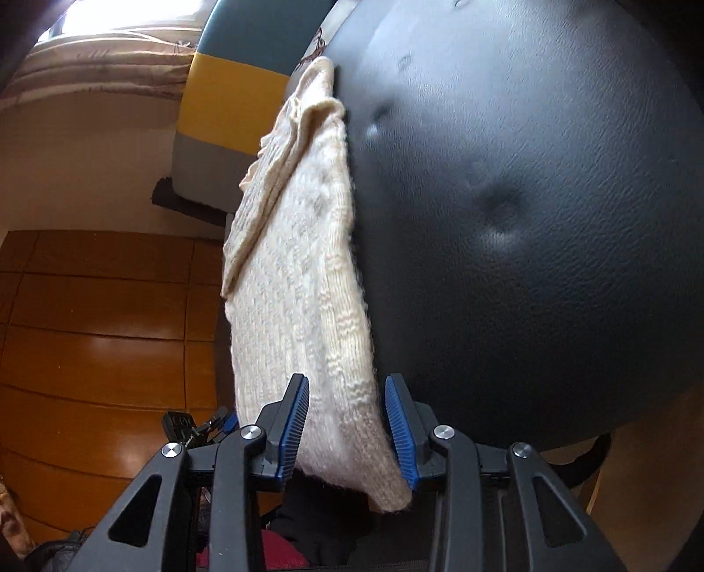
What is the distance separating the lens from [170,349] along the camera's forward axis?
4.089 ft

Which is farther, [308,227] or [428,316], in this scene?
[308,227]

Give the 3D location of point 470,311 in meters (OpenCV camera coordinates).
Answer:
(0.049, 0.002, 0.099)

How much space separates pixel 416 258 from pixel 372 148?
0.095m

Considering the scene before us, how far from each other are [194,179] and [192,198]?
0.127 meters

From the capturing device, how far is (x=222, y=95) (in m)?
0.708

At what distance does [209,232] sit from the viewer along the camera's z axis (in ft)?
5.345

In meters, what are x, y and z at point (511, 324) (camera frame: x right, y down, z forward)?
(0.058, 0.006, 0.083)

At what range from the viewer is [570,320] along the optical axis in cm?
6.3

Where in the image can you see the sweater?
[304, 264]

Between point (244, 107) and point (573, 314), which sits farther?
point (244, 107)

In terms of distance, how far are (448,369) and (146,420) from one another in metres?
1.496

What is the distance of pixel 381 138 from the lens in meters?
0.154

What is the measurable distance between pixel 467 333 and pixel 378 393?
0.066 metres

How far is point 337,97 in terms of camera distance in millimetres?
223

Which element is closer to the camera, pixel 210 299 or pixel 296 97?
pixel 296 97

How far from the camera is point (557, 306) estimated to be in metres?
0.067

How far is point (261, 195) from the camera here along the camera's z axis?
0.330m
